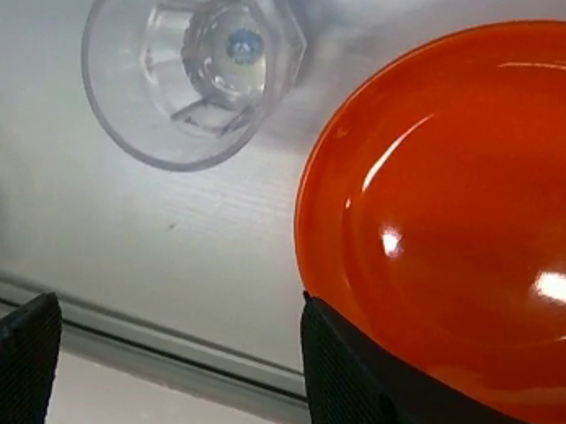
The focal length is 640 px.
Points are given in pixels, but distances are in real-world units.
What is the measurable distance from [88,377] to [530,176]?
0.229 m

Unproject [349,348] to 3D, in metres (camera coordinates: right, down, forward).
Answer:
(0.011, 0.023, 0.111)

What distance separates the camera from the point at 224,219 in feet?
0.918

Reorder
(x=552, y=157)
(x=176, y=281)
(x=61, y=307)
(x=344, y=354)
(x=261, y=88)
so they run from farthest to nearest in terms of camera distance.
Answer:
(x=61, y=307) → (x=176, y=281) → (x=261, y=88) → (x=552, y=157) → (x=344, y=354)

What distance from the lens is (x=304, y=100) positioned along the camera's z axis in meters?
0.254

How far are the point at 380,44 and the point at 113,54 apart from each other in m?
0.112

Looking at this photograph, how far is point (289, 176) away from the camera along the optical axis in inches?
10.45

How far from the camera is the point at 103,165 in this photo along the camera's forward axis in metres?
0.289

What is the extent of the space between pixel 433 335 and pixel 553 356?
4.4cm

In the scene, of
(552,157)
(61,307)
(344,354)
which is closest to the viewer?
(344,354)

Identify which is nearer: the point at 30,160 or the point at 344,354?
the point at 344,354

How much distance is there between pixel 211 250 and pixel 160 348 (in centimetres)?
6.2

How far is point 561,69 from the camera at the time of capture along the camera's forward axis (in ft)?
0.721

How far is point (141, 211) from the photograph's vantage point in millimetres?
291

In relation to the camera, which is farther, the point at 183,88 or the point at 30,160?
the point at 30,160

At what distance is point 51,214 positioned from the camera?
30.5cm

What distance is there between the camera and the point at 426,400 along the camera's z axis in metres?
0.088

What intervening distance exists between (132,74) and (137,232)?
7.3 centimetres

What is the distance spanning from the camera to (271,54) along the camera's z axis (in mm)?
252

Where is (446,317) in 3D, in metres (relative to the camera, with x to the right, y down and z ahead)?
(0.063, 0.042, 0.260)

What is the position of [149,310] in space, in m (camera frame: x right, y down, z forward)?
(-0.066, 0.048, 0.307)

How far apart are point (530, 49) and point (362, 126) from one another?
59mm

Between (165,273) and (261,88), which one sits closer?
(261,88)
